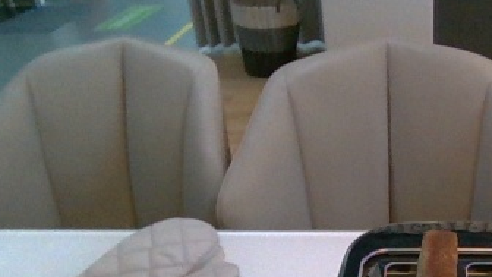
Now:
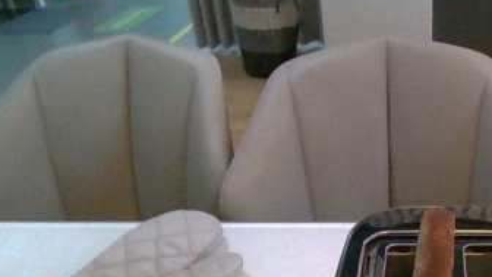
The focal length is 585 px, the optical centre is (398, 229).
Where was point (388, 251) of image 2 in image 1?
[388, 270]
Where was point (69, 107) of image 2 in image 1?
[64, 111]
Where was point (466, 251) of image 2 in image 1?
[469, 270]
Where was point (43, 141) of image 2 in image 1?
[37, 145]
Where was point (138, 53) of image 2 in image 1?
[134, 56]
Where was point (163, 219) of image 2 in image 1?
[158, 227]
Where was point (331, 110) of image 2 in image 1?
[330, 115]
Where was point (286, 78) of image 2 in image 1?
[284, 82]
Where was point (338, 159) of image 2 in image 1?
[338, 164]
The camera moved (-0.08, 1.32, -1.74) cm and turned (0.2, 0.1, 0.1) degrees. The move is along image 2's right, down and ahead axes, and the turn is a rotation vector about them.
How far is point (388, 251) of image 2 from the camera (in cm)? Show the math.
In image 1: (388, 270)
Lens distortion: small
Corrected for the turn = (388, 270) rotated by (-0.2, -0.1, -0.1) degrees = (387, 272)
Shift in y = 272 - 251 = 21 px
Pixels from centre = 272 - 229 = 43 px
Depth = (focal length × move down - pixels from centre × move ahead) / shift = (585 × 1.32 - 43 × (-1.74)) / 21 = (772.2 - (-74.82)) / 21 = 847.02 / 21 = 40.3 cm
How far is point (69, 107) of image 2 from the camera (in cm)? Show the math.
In image 1: (64, 111)
Lens distortion: small
Corrected for the turn = (64, 111) rotated by (-0.2, -0.1, -0.1) degrees = (63, 114)
Shift in y = 114 - 107 = 7 px, too small to triangulate
Depth ≈ 94.8 cm
